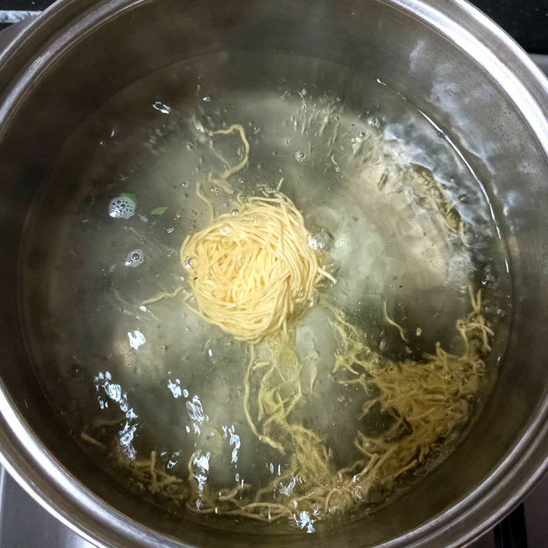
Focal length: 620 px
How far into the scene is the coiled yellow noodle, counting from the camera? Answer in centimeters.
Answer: 26.5 centimeters.
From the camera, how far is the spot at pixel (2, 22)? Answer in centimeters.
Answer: 25.7 centimeters.
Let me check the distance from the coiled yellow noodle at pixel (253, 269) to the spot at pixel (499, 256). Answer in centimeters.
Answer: 10.7 centimeters.
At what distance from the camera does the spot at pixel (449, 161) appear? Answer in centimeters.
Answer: 27.7 centimeters.
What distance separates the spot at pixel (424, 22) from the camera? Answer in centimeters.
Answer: 23.1 centimeters.
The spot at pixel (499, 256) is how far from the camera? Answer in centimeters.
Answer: 27.0 centimeters.
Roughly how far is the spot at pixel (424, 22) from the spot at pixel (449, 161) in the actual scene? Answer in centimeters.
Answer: 6.7 centimeters.
